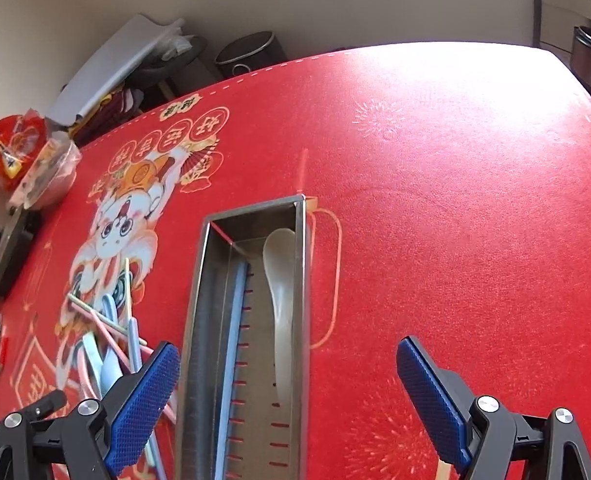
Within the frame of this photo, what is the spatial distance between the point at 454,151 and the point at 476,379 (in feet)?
0.698

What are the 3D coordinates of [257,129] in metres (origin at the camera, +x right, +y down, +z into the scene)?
(-0.050, -0.149, 0.382)

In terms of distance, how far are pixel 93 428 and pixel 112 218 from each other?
0.430 metres

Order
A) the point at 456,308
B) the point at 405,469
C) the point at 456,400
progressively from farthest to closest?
1. the point at 456,308
2. the point at 405,469
3. the point at 456,400

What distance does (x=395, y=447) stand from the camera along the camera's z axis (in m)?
0.161

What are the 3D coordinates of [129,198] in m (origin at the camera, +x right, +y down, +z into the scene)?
(-0.258, -0.070, 0.417)

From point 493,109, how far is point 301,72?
290 mm

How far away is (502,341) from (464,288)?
0.051 meters

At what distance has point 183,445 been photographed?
0.169 metres

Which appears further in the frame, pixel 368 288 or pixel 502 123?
pixel 502 123

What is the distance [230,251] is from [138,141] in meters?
0.395

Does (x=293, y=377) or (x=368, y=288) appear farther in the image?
(x=368, y=288)

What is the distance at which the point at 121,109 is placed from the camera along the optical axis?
2.587 feet

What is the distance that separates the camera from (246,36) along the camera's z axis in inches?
39.67

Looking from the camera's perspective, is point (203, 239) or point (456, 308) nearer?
point (456, 308)

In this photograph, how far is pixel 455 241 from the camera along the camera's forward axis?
22.1 cm

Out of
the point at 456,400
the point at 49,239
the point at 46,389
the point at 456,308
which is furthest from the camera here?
the point at 49,239

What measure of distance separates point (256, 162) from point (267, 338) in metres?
0.207

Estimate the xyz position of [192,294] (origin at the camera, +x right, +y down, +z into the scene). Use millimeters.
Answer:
(-83, 43, 230)

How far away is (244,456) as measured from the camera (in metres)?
0.187

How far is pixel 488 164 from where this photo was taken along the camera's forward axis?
9.59 inches

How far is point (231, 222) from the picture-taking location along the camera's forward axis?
265 mm

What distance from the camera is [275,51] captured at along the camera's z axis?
3.105 feet
